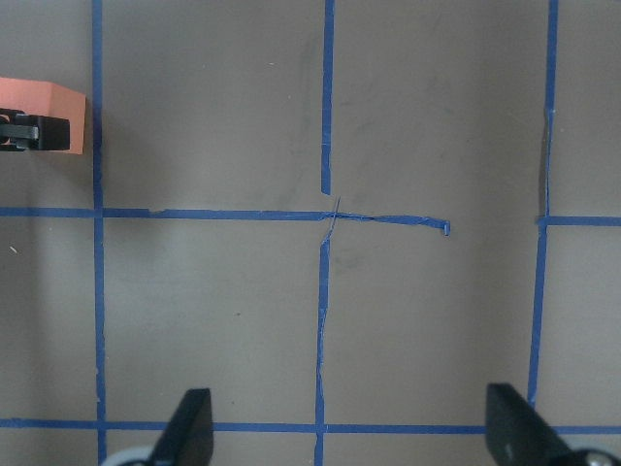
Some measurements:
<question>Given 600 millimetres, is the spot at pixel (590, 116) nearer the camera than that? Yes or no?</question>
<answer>yes</answer>
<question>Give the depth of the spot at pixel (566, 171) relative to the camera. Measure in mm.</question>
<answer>484</answer>
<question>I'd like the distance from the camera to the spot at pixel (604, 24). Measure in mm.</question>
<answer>470</answer>
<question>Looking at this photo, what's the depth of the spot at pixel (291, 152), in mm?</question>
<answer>479</answer>
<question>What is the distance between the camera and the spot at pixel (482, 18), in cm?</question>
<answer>46.9</answer>
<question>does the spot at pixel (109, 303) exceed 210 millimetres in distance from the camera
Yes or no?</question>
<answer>yes</answer>
